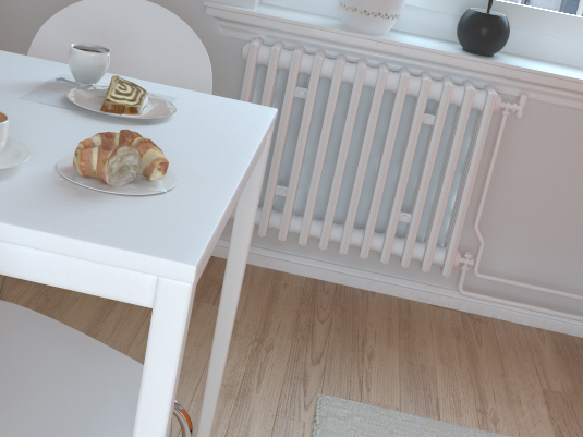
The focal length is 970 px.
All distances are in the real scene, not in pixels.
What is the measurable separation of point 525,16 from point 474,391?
1157 mm

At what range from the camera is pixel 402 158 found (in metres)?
2.92

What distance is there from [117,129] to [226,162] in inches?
7.8

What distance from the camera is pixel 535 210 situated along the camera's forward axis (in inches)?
118

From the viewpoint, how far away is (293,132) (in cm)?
298

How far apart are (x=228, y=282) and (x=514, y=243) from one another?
1337 mm

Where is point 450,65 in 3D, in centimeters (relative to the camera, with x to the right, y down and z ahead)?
(47, -45, 283)

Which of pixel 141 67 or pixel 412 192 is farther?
pixel 412 192

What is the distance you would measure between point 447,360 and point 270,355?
526 millimetres

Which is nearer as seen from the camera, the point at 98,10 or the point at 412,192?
the point at 98,10

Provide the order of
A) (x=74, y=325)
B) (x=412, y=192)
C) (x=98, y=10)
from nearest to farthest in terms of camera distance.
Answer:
(x=98, y=10) < (x=74, y=325) < (x=412, y=192)

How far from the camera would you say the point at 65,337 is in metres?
1.54

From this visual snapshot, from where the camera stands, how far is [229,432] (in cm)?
221

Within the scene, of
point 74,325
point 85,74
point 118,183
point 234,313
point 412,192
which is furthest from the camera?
point 412,192

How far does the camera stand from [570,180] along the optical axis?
9.67 feet

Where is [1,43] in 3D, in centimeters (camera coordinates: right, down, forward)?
(-91, -55, 298)

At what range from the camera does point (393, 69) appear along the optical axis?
288 cm

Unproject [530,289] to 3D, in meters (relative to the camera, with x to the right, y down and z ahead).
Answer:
(0.73, 0.22, 3.00)

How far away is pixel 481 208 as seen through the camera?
9.60ft

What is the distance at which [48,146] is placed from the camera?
1.40 meters

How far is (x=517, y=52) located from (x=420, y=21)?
320 millimetres

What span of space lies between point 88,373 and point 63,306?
1197 millimetres

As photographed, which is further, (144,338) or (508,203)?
(508,203)
